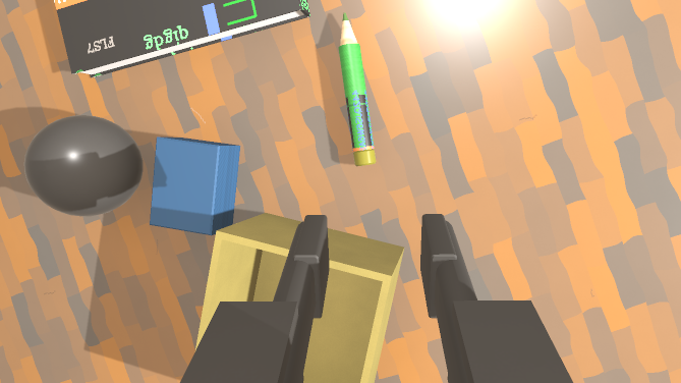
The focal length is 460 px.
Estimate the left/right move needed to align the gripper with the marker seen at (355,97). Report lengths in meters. Left: 0.012 meters.
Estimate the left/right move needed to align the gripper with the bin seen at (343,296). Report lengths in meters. Left: 0.020 meters.
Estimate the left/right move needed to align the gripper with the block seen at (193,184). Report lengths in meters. Left: 0.115 meters.
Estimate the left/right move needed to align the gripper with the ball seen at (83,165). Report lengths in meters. Left: 0.174 meters.
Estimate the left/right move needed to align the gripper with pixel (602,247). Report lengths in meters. Right: 0.142 meters.
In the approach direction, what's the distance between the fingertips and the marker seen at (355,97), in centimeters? 14.2 centimeters.
